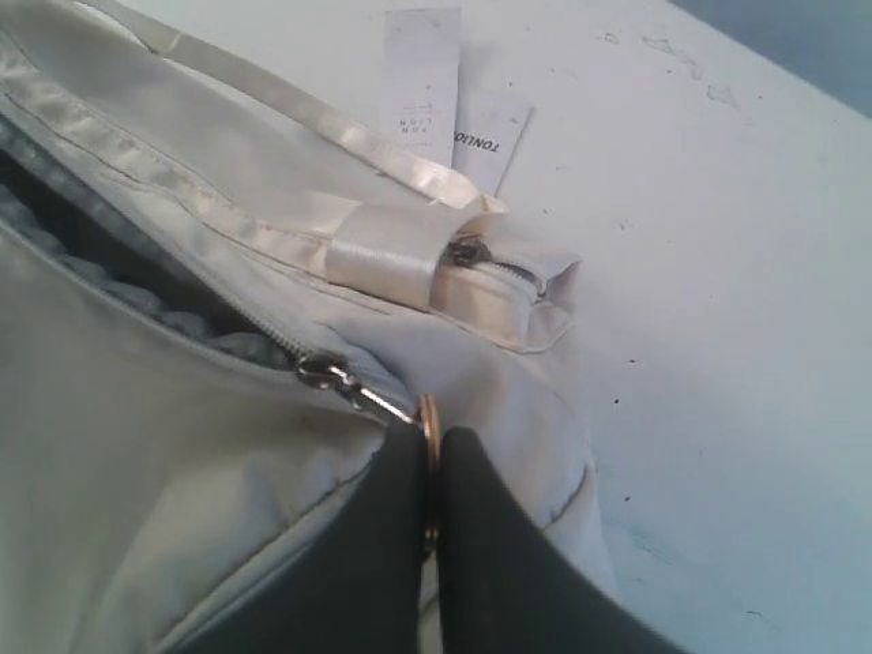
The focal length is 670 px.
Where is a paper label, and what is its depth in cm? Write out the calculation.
Location: (423, 37)
Edge pixels: (384, 83), (456, 86)
Size in pixels = sqrt((456 - 384)^2 + (86 - 83)^2) = 72 px
Real size: about 4.6 cm
Depth = focal length * real size / size in pixels = 670 * 4.6 / 72 = 42.8 cm
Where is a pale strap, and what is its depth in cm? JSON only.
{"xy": [443, 184], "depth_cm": 39.3}
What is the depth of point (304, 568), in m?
0.074
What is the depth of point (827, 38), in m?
0.418
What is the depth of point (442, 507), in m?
0.097
